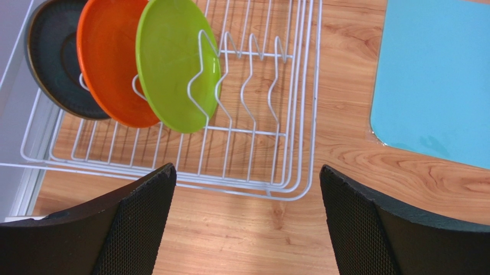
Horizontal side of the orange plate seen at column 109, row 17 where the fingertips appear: right
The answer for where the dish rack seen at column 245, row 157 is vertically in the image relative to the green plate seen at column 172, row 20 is down.
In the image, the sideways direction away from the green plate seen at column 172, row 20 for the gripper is right.
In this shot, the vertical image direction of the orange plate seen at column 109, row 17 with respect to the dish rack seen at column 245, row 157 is up.
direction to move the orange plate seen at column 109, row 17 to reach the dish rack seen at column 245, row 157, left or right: right
